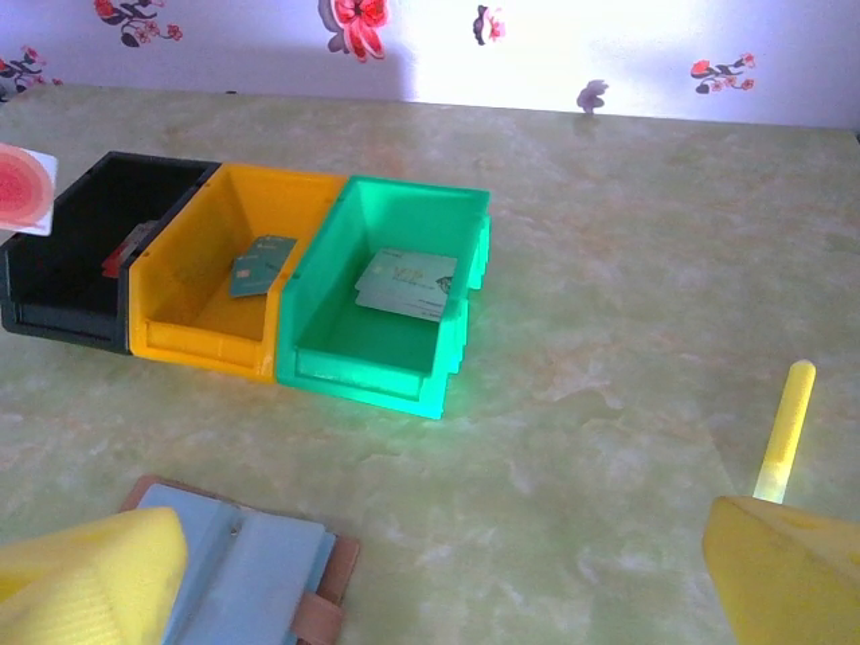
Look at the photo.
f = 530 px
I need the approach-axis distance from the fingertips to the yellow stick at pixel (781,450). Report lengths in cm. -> 20.2 cm
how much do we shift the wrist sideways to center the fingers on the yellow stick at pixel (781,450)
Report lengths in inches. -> right by 8.8 in
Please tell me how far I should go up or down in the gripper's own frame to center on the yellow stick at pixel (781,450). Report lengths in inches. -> down by 5.7 in
